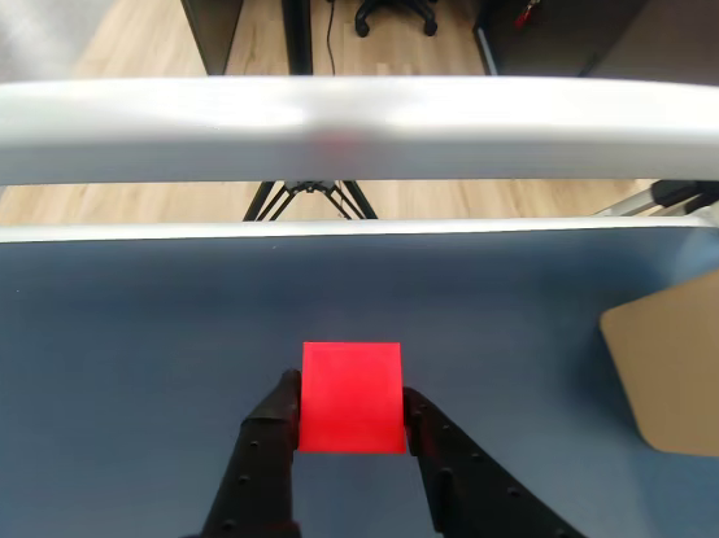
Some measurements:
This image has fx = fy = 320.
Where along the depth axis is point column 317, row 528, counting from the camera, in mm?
152
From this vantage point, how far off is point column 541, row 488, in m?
0.171
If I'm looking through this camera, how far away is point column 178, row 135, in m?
0.137
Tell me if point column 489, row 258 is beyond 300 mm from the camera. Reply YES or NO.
NO
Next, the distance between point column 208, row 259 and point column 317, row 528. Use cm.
15.4
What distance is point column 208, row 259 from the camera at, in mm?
189
